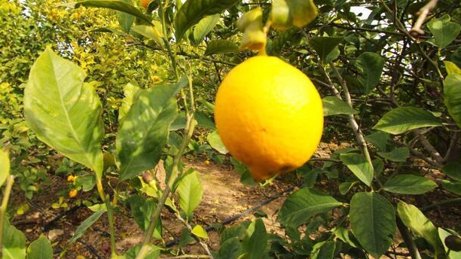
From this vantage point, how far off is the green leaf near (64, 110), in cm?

Maybe 28.2 cm.

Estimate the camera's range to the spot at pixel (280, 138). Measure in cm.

Roughly 25.1 cm.

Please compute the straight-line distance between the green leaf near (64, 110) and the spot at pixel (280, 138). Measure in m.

My estimate is 0.154 m.

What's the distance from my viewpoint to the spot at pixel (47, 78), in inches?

About 11.2 in from the camera.

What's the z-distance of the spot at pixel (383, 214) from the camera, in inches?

Estimated at 14.4 in.

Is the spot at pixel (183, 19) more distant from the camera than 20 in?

no

